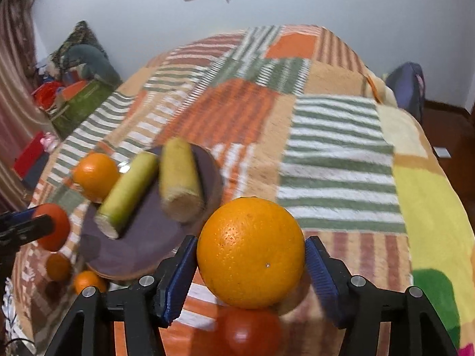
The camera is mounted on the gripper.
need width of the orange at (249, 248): around 57mm
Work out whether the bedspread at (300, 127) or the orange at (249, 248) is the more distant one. the bedspread
